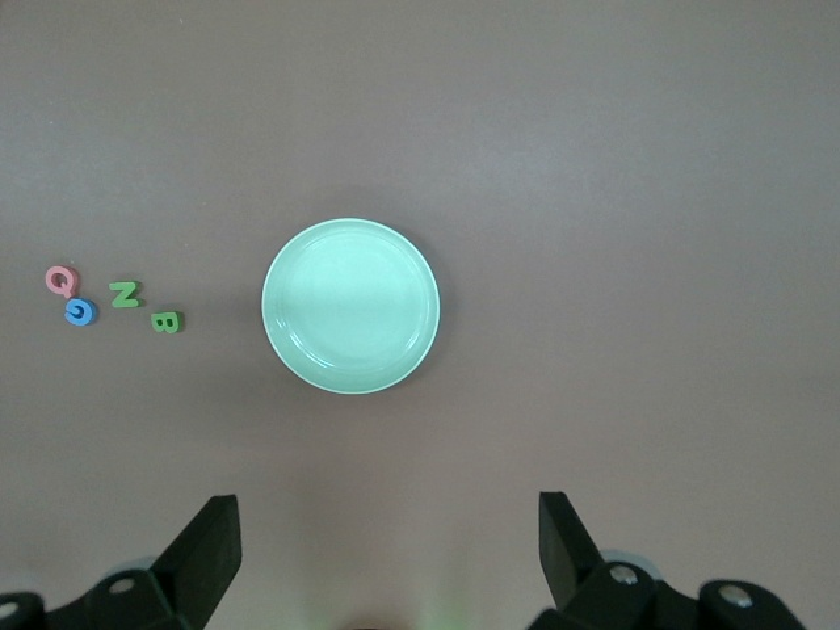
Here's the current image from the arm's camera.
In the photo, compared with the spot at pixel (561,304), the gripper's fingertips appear lower.
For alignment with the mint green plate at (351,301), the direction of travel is left.
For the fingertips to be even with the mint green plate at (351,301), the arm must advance 0.429 m.
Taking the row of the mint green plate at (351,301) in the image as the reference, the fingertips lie below it.
